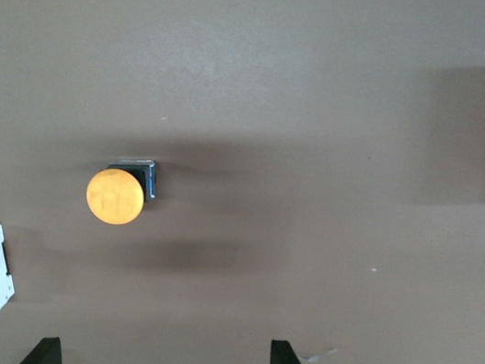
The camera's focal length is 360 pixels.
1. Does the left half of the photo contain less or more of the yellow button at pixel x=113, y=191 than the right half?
more
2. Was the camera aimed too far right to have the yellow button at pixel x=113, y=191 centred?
yes
